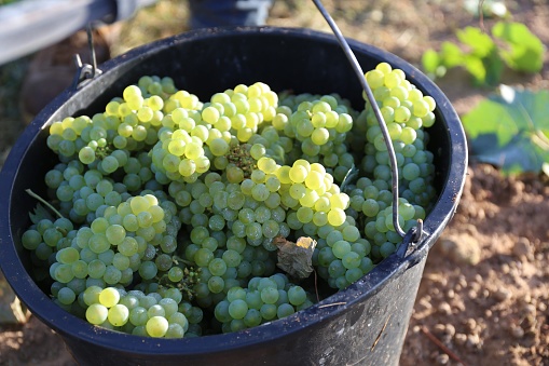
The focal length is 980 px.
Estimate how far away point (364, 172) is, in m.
0.717
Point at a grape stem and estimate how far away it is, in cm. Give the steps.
Pixel: (43, 202)
Edges: (26, 189), (64, 217)
Apparent size = sqrt((64 - 26)^2 + (217 - 189)^2) = 47 px
Physical size: about 3.2 cm
Depth = focal length * physical size / apparent size = 980 * 3.2 / 47 = 66.7 cm
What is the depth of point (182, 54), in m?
0.765
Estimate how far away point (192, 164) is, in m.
0.645
